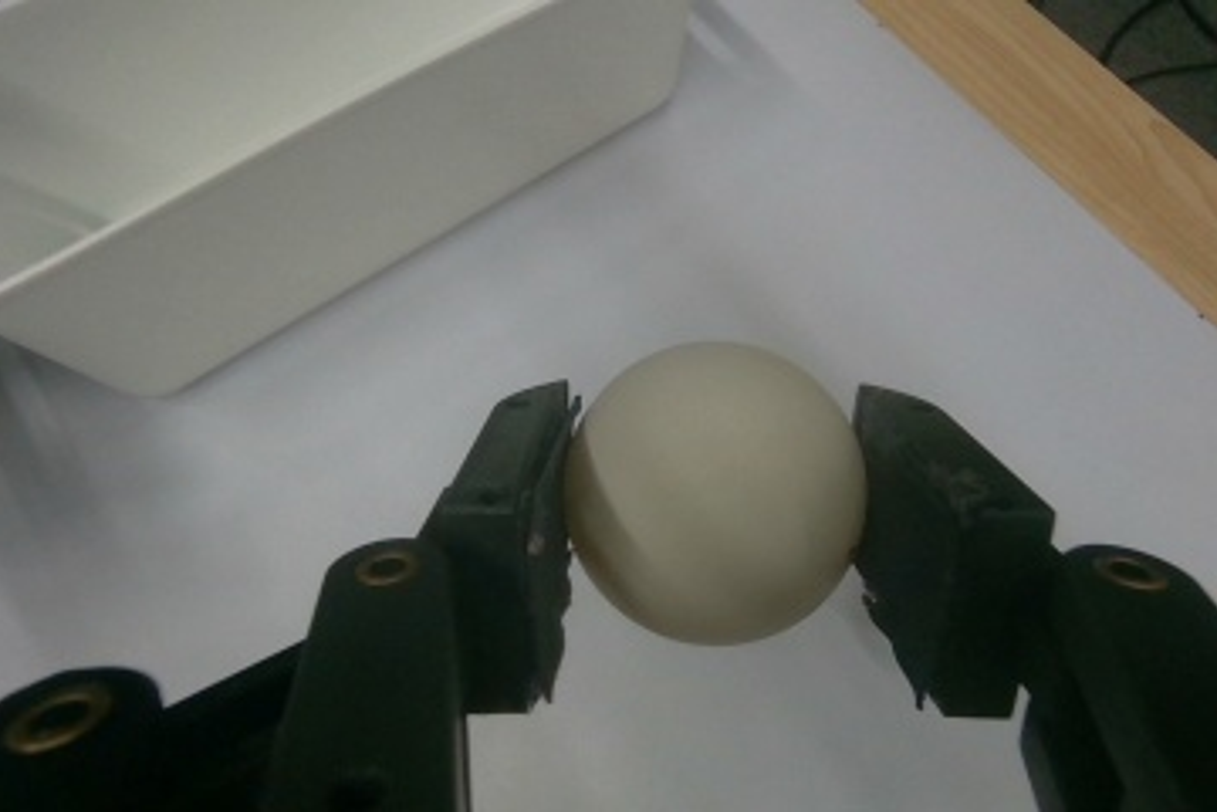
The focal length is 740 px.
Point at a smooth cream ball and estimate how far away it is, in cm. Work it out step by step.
Position in the image: (714, 488)
Opposite edges: (566, 492), (863, 492)
Span in pixels = 863 - 566 = 297 px
Real span ≈ 3.7 cm
Depth = focal length × real span / span in pixels = 740 × 3.7 / 297 = 9.2 cm
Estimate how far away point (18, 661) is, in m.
0.25
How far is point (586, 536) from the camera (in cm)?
9.2
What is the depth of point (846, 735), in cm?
25.3
